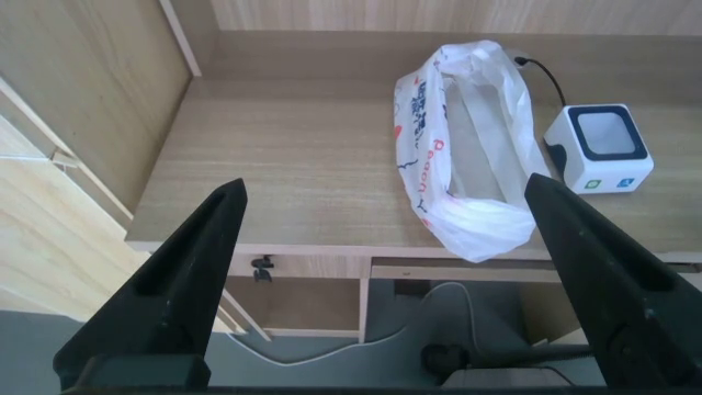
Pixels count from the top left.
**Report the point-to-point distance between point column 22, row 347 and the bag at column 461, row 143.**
approximately 134.5 centimetres

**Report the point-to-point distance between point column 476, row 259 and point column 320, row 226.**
approximately 18.7 centimetres

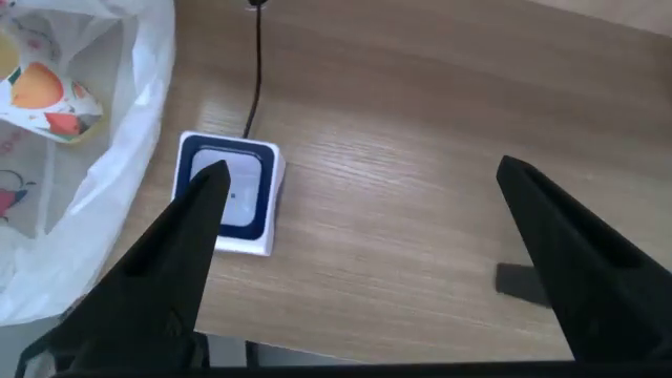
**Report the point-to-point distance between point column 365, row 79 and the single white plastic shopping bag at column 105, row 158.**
approximately 27.5 centimetres

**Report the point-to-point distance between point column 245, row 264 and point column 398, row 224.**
approximately 16.5 centimetres

